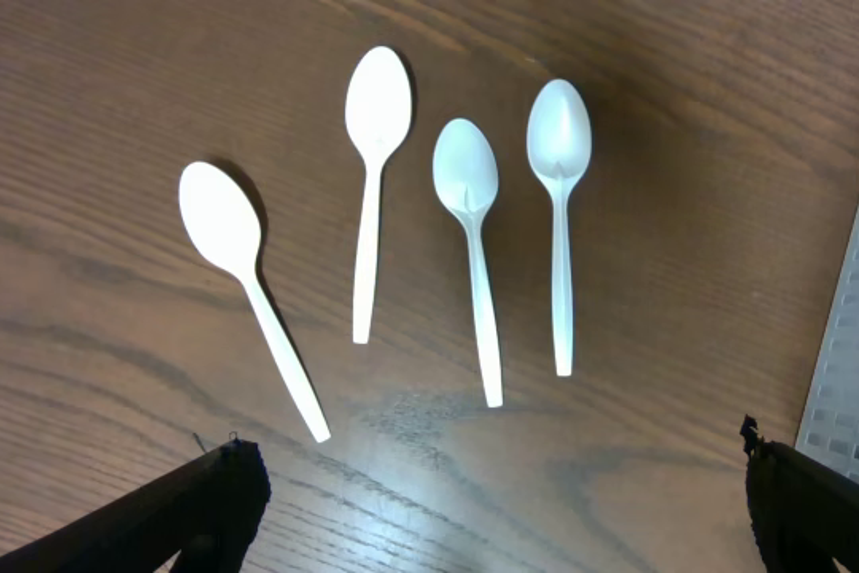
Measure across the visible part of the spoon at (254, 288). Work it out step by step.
Real span ≈ 16.9 cm
Edges: (193, 165), (328, 436)
Span in pixels = √((328 - 193)² + (436 - 165)²) = 303 px
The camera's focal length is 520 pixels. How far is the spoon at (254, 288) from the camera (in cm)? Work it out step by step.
Depth = focal length · real span / span in pixels = 520 · 16.9 / 303 = 29.0 cm
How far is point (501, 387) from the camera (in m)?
0.292
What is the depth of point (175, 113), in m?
0.299
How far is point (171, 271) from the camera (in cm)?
29.0
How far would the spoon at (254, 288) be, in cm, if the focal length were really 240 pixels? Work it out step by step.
Depth = focal length · real span / span in pixels = 240 · 16.9 / 303 = 13.4 cm
